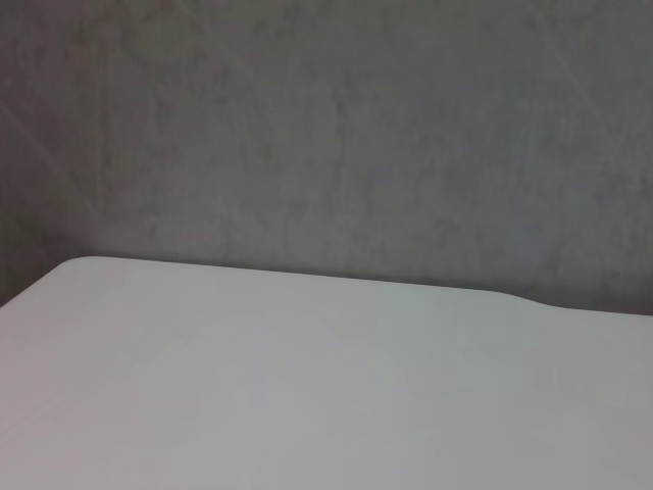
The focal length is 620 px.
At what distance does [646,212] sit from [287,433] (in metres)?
0.387

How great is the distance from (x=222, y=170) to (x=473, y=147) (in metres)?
0.222

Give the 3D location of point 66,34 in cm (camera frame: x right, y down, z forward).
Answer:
(-21.3, -18.0, 52.9)

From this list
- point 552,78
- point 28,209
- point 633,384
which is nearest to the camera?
point 633,384

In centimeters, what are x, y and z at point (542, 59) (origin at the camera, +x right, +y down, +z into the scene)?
(18.1, -15.3, 51.0)

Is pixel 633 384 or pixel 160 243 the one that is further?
pixel 160 243

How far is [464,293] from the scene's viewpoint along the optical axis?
0.563m

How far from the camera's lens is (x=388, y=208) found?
1.853 ft

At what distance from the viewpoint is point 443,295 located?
0.555 meters

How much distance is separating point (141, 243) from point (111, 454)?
300mm

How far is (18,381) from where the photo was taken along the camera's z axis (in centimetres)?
37.8

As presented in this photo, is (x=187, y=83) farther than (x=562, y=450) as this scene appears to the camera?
Yes

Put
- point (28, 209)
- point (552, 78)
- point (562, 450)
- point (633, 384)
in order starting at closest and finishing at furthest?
point (562, 450) → point (633, 384) → point (552, 78) → point (28, 209)

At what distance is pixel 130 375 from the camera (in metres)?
0.394

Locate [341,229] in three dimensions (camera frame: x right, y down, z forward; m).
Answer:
(0.020, -0.017, 0.576)

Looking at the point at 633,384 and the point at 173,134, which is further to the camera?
the point at 173,134

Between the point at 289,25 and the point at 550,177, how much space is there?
258 mm

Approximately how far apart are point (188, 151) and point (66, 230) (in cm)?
14.4

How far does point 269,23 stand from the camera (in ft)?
1.689

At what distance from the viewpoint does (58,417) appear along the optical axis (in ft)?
1.142

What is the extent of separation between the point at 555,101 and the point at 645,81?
2.80 inches

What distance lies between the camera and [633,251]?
56.1cm

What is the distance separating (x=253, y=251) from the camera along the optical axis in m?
0.590
